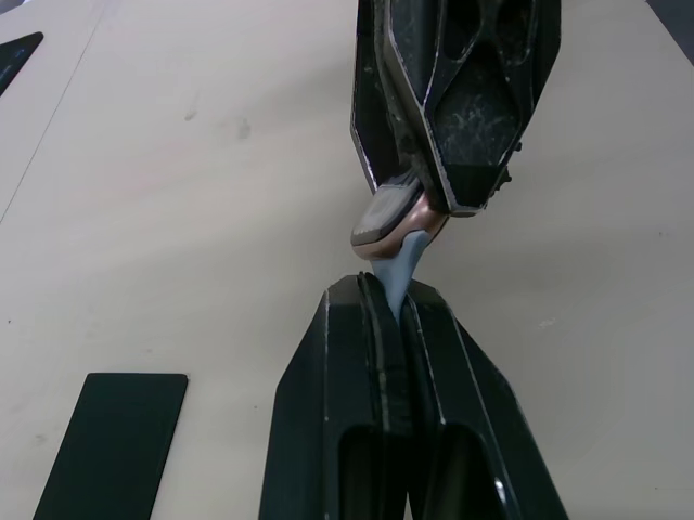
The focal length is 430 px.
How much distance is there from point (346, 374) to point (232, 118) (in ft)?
0.811

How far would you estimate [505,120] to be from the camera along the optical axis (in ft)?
0.216

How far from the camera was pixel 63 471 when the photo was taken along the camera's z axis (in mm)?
176

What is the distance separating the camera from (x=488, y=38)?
64mm

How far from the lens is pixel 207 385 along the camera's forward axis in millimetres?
175

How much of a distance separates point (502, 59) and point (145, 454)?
18.0 centimetres

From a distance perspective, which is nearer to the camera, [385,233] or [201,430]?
[385,233]

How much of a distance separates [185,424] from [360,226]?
5.08 inches

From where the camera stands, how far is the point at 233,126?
0.869 feet

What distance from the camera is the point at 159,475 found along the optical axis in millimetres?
160

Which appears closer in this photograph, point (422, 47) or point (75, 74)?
point (422, 47)

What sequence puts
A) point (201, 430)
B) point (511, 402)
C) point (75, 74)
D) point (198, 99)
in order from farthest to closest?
point (75, 74) > point (198, 99) > point (201, 430) > point (511, 402)

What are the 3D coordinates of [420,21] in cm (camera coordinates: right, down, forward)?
(1.2, -3.7, 6.3)

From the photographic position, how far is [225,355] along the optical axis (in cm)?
17.9

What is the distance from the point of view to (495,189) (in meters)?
0.072

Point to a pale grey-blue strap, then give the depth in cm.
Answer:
(406, 260), 7.5 cm

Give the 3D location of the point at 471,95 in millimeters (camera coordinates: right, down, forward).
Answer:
(20, -26, 65)
